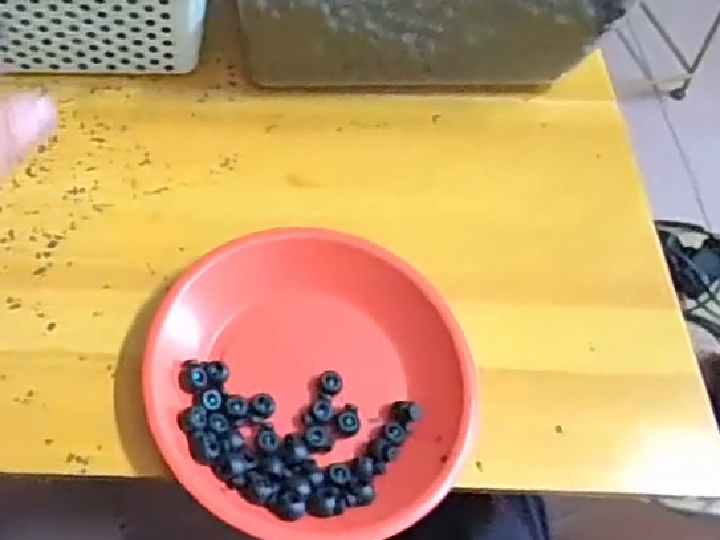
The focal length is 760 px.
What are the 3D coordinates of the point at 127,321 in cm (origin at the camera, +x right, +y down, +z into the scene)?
(-15.3, 3.4, 48.2)

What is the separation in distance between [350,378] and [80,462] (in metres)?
0.173

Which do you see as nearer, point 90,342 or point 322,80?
point 90,342

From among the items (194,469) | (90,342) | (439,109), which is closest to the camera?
(194,469)

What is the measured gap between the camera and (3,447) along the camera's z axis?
1.406 feet

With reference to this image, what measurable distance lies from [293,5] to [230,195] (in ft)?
0.457

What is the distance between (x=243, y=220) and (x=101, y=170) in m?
0.112

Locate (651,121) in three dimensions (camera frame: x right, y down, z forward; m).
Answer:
(0.472, -0.252, 1.373)

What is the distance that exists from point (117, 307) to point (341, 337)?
149 millimetres

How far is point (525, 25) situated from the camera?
1.792 ft

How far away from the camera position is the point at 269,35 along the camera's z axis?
0.517 metres

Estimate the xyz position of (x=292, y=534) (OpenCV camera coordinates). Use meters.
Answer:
(-0.039, 0.143, 0.422)

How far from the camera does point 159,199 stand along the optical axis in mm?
528

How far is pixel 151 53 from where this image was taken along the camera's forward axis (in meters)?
0.550

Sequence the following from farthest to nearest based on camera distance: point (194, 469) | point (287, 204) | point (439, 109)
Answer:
point (439, 109) → point (287, 204) → point (194, 469)

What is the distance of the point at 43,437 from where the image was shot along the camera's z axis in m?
0.436

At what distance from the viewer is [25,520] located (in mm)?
813

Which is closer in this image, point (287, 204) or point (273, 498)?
point (273, 498)

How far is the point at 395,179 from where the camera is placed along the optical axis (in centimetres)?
58.4

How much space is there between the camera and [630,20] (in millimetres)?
1334

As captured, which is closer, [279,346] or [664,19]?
[279,346]

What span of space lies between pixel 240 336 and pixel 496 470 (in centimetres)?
17.6

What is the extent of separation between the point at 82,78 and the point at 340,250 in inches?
10.02
